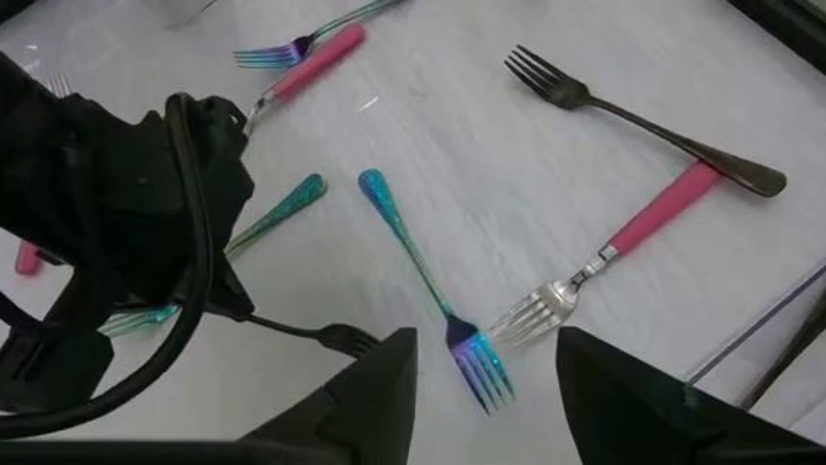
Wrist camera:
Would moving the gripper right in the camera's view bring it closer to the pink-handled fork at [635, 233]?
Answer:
Yes
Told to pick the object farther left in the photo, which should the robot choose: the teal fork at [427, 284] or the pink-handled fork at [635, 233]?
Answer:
The teal fork
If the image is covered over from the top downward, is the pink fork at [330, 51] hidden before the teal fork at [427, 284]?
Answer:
Yes
